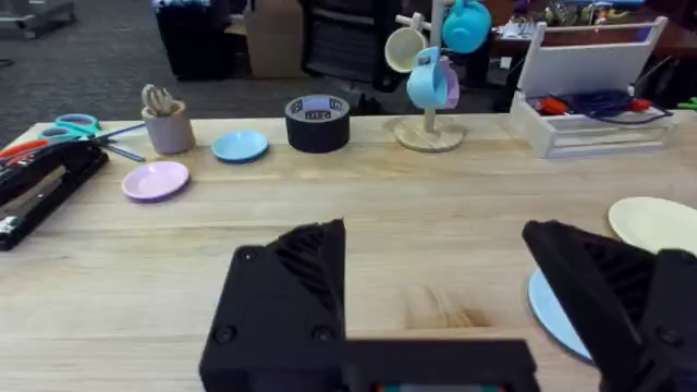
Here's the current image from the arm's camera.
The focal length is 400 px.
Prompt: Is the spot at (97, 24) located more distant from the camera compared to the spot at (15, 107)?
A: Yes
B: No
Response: A

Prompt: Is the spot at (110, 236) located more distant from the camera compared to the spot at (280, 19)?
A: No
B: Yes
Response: A

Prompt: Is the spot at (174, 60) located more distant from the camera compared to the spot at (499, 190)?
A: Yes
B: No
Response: A

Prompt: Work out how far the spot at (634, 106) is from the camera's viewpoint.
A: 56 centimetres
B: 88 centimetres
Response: A

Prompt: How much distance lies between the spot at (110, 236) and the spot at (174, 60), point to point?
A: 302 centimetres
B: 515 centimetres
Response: A

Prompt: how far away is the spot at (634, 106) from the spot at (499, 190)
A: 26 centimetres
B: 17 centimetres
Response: A

